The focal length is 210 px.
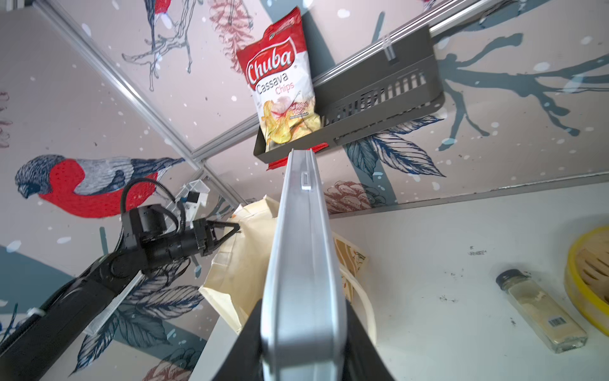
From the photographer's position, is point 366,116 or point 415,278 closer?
point 366,116

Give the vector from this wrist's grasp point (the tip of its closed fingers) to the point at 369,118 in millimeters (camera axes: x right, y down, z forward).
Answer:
(117, -164, 279)

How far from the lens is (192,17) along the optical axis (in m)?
0.52

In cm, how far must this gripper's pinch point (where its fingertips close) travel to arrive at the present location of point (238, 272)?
43.7

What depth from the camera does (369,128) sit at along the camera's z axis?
16.13 inches

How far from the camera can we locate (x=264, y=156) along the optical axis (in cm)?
51.1

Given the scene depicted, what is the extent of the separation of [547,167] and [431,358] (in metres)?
0.48

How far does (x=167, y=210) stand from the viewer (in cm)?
48.0

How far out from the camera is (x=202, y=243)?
0.47 metres

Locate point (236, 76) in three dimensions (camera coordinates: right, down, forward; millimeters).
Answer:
(-183, -287, 588)

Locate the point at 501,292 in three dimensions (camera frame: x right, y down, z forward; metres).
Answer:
(0.378, 0.184, 0.403)

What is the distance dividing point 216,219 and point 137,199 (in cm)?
28.5

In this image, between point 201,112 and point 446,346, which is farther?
point 201,112

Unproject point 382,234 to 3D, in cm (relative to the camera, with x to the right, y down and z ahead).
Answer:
(23.6, 12.8, 63.0)

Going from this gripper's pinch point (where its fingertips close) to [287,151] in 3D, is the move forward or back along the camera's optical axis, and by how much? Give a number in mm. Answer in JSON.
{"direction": "forward", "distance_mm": 385}

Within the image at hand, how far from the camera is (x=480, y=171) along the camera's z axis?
0.55 meters

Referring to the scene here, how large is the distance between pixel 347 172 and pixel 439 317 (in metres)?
0.41

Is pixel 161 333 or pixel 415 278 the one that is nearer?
pixel 415 278

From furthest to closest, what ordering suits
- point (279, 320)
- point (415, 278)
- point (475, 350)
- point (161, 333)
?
point (161, 333) → point (415, 278) → point (475, 350) → point (279, 320)

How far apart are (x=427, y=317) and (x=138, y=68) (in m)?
0.98

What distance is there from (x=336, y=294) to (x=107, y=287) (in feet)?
1.56

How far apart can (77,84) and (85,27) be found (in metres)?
0.15

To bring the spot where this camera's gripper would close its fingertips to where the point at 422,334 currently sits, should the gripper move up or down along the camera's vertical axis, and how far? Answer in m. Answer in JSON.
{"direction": "down", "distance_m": 0.221}

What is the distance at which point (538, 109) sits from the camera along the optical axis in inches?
16.82

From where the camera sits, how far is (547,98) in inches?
16.21

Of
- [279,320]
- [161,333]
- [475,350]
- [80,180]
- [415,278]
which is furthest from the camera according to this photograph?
[161,333]

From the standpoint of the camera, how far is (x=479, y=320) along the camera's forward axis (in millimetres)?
395
